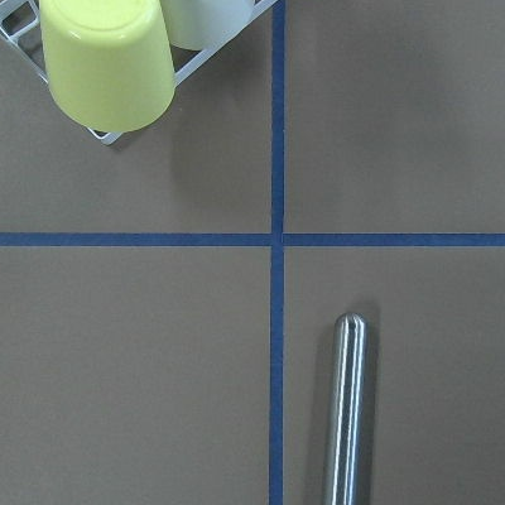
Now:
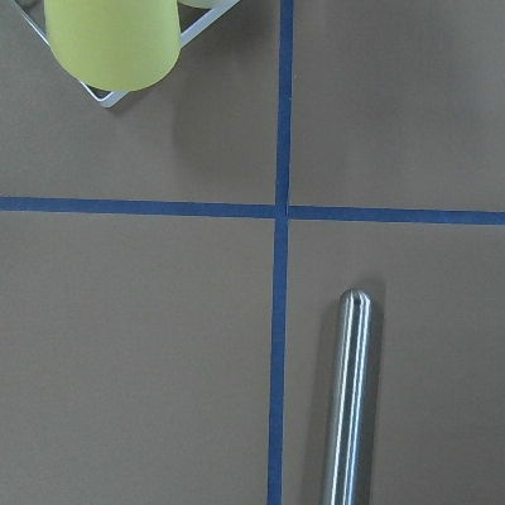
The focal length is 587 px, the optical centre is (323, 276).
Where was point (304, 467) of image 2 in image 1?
[305, 488]
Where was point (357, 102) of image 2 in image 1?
[348, 132]
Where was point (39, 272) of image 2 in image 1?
[46, 304]
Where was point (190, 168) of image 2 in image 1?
[188, 200]
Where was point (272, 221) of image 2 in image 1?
[268, 249]
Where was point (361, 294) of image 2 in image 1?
[356, 318]
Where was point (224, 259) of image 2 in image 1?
[222, 287]
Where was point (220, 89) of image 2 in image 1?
[215, 123]
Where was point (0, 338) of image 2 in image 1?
[10, 369]
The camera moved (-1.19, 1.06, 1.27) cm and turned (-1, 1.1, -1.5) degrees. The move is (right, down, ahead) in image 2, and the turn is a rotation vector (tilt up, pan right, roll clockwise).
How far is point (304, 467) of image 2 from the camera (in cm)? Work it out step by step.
In image 1: (305, 488)
Lens distortion: small
With the camera's turn undone = (305, 488) rotated by (1, -1.1, 1.5) degrees = (288, 476)
Shift in x = 288 - 304 = -16 px
Pixels from centre = 288 - 323 = -35 px
Depth = (focal length * move right - pixels from centre * move ahead) / shift = (587 * (-1.19) - (-35) * 1.27) / (-16) = (-698.53 - (-44.45)) / (-16) = -654.08 / (-16) = 40.9 cm
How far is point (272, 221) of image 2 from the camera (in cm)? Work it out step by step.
In image 1: (268, 249)
Lens distortion: small
With the camera's turn undone = (268, 249) rotated by (1, -1.1, 1.5) degrees = (257, 237)
Shift in y = 237 - 221 = 16 px
Pixels from centre = 237 - 276 = -39 px
Depth = (focal length * move down - pixels from centre * move ahead) / shift = (587 * 1.06 - (-39) * 1.27) / 16 = (622.22 - (-49.53)) / 16 = 671.75 / 16 = 42.0 cm
